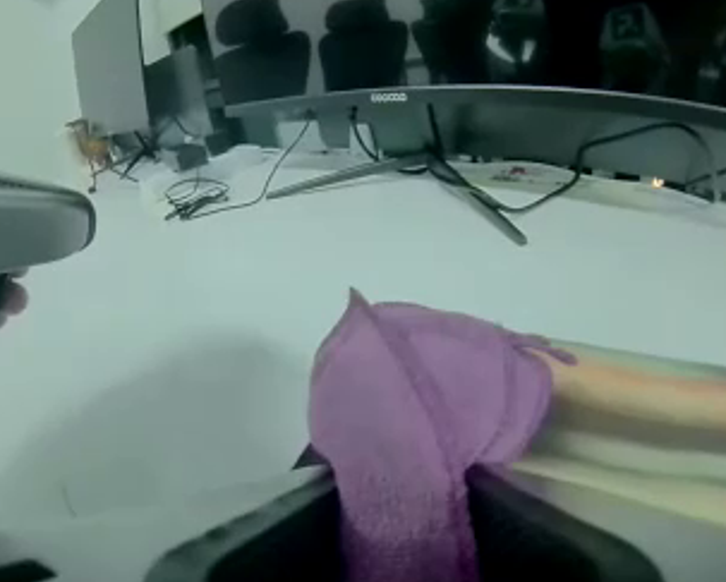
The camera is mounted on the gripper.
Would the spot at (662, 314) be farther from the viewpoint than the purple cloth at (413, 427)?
yes
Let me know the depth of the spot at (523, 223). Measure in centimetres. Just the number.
30.3
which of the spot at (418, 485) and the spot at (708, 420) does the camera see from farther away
spot at (708, 420)
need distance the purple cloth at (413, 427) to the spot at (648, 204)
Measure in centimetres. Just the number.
37.2
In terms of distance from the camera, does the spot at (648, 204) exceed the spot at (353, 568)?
yes
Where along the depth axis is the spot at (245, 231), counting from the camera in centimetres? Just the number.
38.7
